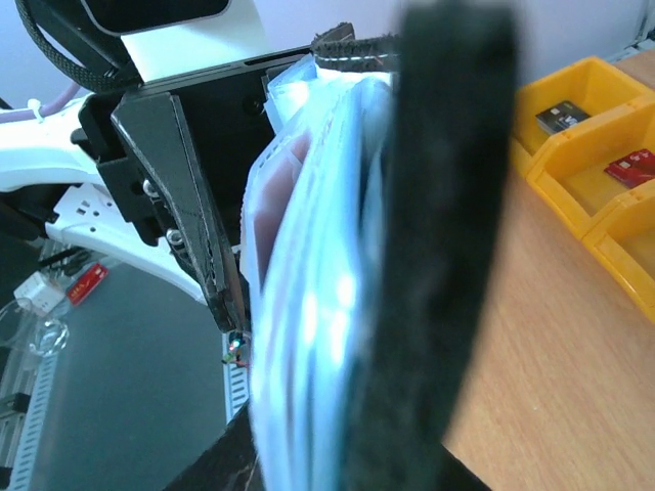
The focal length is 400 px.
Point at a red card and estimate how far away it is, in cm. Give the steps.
Position in the image: (92, 278)
Edges: (70, 300), (103, 266)
Size in pixels = sqrt((103 - 70)**2 + (300 - 266)**2) = 47 px
True size ~ 9.0 cm
Distance = focal length * true size / size in pixels = 400 * 9.0 / 47 = 76.6 cm
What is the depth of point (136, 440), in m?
0.580
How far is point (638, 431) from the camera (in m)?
0.395
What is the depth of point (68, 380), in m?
0.691
